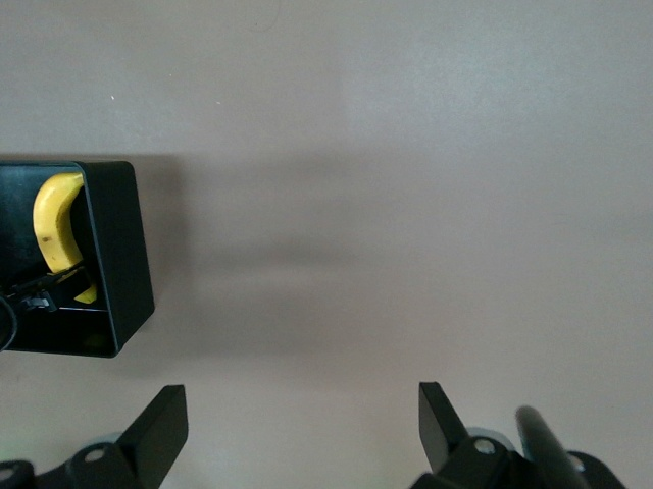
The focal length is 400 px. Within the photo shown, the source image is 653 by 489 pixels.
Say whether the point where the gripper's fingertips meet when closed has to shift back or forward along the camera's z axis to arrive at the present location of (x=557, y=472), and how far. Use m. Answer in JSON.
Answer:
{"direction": "back", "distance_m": 0.072}

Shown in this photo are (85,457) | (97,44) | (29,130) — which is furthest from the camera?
(29,130)

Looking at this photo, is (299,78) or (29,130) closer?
(299,78)

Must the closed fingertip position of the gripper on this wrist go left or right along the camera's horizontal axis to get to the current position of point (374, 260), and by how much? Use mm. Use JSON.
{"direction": "right", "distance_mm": 69}

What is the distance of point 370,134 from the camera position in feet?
1.51

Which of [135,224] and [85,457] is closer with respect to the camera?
[85,457]

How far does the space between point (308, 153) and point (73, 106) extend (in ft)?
1.02

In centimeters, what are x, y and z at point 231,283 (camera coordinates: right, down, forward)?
(-13.6, 5.2, 54.7)

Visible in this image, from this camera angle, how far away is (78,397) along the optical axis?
0.65 meters

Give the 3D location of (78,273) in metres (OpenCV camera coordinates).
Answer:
(-0.317, 0.035, 0.494)

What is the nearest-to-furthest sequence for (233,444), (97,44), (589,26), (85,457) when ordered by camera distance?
(85,457)
(589,26)
(97,44)
(233,444)

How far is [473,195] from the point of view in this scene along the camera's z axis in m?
0.46

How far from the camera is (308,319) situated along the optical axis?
1.792 feet

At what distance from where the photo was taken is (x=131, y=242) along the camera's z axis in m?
0.50

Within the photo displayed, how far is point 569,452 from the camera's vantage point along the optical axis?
0.10 m

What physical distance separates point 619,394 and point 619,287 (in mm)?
154

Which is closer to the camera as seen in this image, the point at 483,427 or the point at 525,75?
the point at 525,75

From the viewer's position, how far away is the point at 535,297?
0.49 meters

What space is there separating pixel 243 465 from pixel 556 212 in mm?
601

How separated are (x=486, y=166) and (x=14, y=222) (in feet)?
2.06

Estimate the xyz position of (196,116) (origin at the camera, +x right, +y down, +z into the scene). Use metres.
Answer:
(-0.163, -0.159, 0.483)

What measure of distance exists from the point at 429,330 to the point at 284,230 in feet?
0.76

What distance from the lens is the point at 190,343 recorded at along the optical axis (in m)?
0.59

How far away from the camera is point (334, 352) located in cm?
55.6

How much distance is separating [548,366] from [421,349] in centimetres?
16.5

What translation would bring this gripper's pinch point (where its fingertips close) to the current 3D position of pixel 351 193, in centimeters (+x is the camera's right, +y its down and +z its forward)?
(3.8, -12.5, 32.1)

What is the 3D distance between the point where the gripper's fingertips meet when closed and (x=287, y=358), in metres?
0.42
